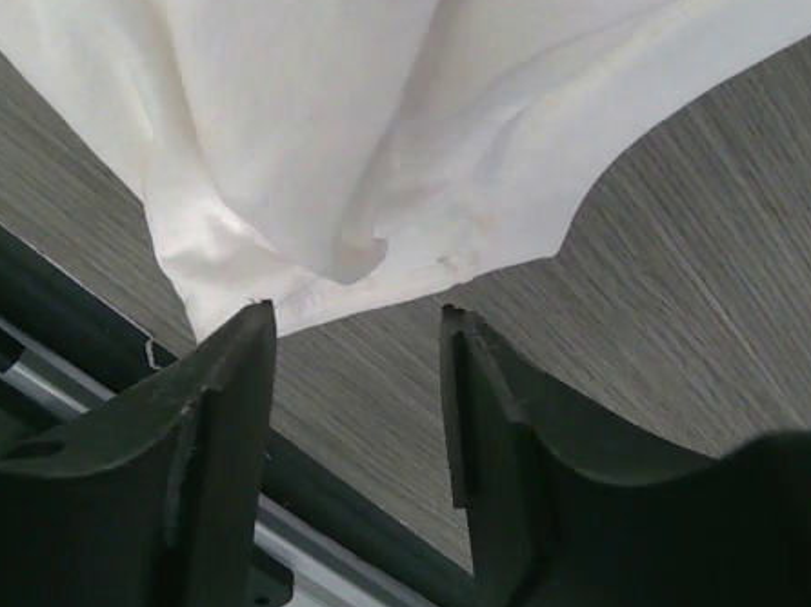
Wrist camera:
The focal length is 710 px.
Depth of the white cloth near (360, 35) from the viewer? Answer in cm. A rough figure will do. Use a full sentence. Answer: The distance from the camera to the white cloth near (360, 35) comes out to 18 centimetres.
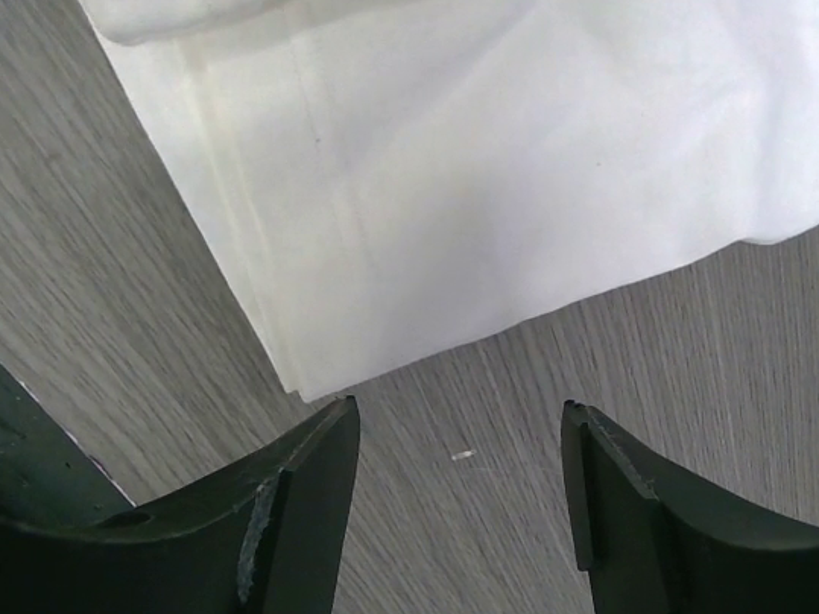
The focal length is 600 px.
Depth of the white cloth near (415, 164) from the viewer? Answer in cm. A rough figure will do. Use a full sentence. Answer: The distance from the camera to the white cloth near (415, 164) comes out to 15 centimetres.
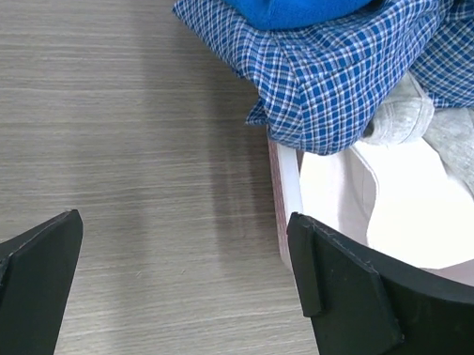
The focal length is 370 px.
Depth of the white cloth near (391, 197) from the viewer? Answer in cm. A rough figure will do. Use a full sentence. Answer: The distance from the camera to the white cloth near (391, 197) comes out to 25 centimetres.
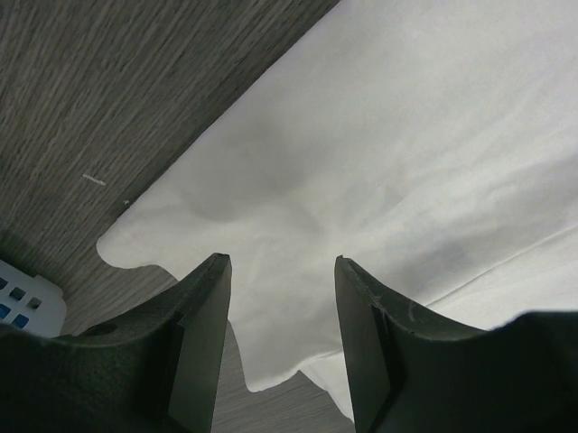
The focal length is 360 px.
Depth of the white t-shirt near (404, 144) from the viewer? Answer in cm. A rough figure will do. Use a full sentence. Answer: The distance from the camera to the white t-shirt near (404, 144) comes out to 14 centimetres.
